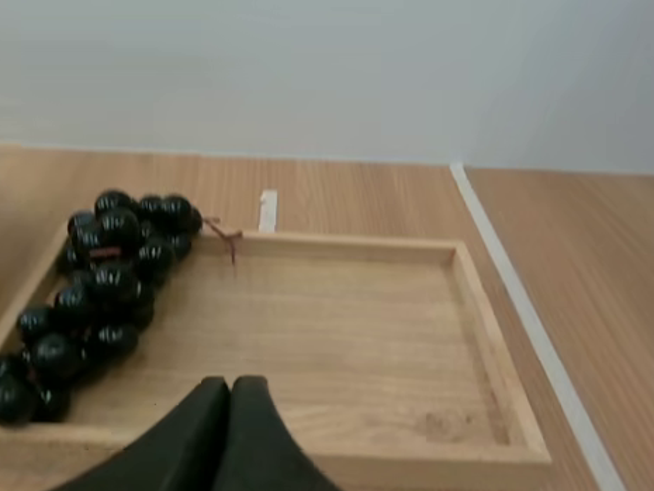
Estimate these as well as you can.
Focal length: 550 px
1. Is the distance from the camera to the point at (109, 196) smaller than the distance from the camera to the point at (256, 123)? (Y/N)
Y.
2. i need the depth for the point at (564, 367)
31.0 cm.
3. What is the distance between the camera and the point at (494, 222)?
42.6 cm.
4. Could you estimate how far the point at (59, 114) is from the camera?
45.5 cm.
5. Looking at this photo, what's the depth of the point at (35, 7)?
40.2 cm.
